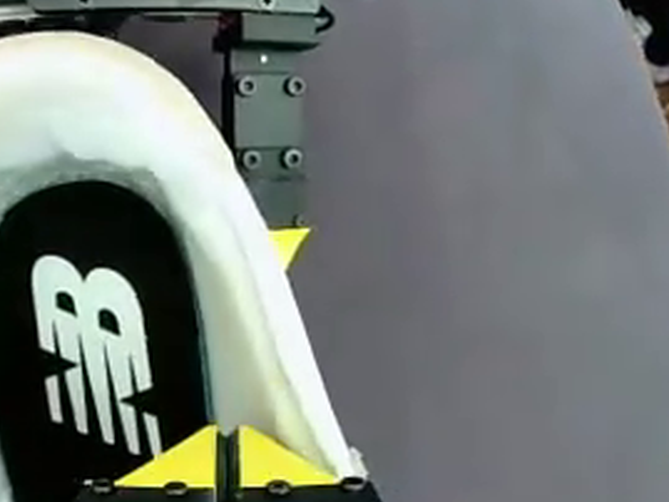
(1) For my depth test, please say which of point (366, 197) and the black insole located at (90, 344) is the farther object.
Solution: point (366, 197)
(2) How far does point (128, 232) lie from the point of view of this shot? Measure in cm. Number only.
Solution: 13.3
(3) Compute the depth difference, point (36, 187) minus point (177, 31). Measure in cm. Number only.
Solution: -7.2
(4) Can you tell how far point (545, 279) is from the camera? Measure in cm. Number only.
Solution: 24.4
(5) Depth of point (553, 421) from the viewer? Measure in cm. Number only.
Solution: 23.5
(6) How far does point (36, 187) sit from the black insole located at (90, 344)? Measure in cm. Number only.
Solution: 4.4
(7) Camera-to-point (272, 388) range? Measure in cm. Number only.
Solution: 10.3
